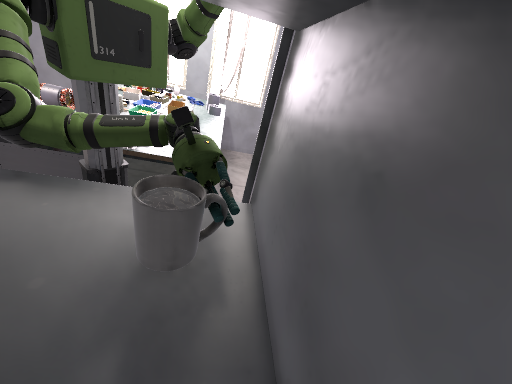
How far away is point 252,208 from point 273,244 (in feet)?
0.613

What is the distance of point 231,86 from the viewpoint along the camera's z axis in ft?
12.779

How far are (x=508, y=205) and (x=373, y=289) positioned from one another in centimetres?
7.1

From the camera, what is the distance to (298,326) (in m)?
0.193

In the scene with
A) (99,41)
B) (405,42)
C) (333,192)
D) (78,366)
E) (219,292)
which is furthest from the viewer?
(99,41)

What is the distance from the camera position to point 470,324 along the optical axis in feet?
0.244

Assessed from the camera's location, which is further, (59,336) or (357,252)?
(59,336)

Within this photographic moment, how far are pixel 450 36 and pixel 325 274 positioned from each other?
0.153m

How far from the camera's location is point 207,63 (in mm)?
3169

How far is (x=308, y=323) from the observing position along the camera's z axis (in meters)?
0.177

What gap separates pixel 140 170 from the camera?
102.17 inches

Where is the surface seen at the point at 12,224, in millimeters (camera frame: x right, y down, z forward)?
(-338, 45, 299)

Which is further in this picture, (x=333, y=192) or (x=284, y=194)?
(x=284, y=194)

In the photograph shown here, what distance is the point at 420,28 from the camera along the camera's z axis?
11.3 centimetres

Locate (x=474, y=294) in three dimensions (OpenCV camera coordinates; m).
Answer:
(0.076, 0.036, 0.075)

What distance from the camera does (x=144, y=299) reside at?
0.837 ft

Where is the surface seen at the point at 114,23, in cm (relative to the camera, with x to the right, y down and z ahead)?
(-36.2, -43.1, 55.1)

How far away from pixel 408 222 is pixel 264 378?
0.713 ft

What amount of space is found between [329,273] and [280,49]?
0.368 m

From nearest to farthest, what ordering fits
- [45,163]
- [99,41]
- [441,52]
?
[441,52]
[99,41]
[45,163]

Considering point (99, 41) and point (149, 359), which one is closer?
point (149, 359)

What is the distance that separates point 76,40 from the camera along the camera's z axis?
0.515 meters

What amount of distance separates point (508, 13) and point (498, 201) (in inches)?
2.68
